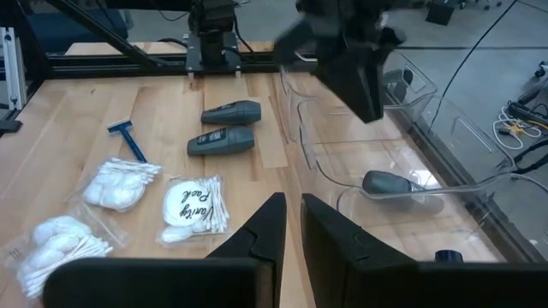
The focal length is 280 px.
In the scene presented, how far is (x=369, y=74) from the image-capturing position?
0.28 metres

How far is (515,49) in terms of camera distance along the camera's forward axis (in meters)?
3.17

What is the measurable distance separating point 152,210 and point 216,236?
9.8 centimetres

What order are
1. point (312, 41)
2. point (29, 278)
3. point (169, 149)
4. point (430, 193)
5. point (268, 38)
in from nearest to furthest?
point (312, 41), point (29, 278), point (430, 193), point (169, 149), point (268, 38)

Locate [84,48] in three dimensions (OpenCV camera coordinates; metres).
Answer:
(-0.466, -0.268, 0.682)

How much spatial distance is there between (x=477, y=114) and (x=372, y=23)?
2.46m

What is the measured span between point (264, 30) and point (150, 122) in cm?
263.0

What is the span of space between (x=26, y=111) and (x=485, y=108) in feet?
9.24

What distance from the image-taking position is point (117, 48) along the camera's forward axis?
572mm

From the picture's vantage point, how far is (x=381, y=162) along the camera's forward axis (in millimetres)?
477

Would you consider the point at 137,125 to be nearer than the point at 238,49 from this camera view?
Yes

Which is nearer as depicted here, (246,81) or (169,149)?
(169,149)

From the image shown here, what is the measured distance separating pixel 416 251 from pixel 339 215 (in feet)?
1.13

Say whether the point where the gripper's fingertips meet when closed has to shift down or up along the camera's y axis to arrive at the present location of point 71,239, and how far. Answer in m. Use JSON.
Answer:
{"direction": "down", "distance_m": 0.079}

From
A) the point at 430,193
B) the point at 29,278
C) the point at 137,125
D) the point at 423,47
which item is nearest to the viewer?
the point at 29,278

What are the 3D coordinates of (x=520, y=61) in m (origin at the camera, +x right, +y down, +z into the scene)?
(2.673, -1.017, 2.946)

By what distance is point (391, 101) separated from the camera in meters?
0.59

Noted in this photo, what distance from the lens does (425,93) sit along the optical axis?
0.48m

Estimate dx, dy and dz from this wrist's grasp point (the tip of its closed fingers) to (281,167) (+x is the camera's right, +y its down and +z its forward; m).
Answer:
(0.005, 0.000, 0.345)

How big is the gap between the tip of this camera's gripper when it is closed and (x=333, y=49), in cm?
19.5

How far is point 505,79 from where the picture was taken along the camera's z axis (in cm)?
261.0

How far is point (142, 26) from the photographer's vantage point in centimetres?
225.2

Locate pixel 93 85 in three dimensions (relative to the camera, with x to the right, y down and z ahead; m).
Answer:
(-0.378, -0.148, 0.583)

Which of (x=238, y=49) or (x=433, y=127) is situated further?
(x=238, y=49)

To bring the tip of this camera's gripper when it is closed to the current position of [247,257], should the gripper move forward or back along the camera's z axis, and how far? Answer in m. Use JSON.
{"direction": "back", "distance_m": 0.051}

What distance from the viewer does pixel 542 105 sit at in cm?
221.1

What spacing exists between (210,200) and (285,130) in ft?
0.71
